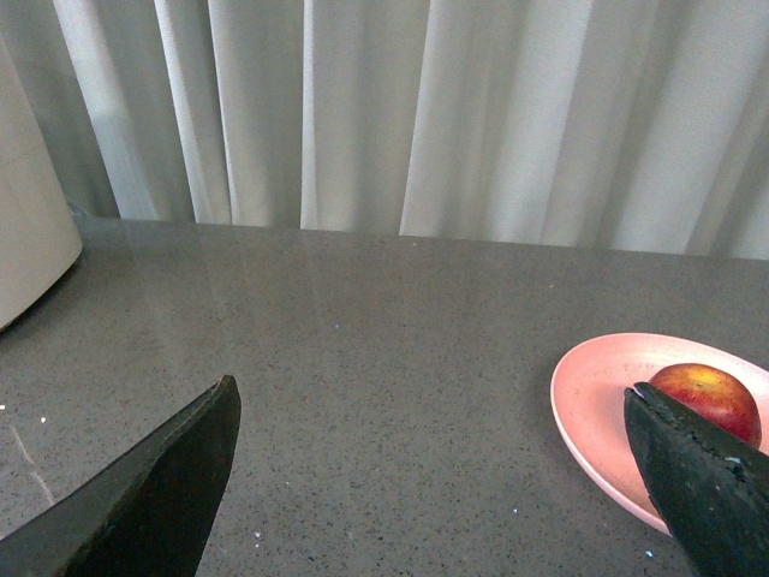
Find the depth of the apple. Roughly is fine. Answer in a sentence. From the lens, the apple is about 35 centimetres away.
Along the line the hand is pointing, how far ahead of the fingertips does the plate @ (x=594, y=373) lie? Roughly is fine. Answer in a sentence. Projected onto the approach axis, the distance from the fingertips to the plate comes to 28 centimetres.
Please report the left/right offset of the plate from the gripper. Roughly is fine. Answer in a sentence. To be in line with the plate, the fingertips should slide 19 centimetres right.
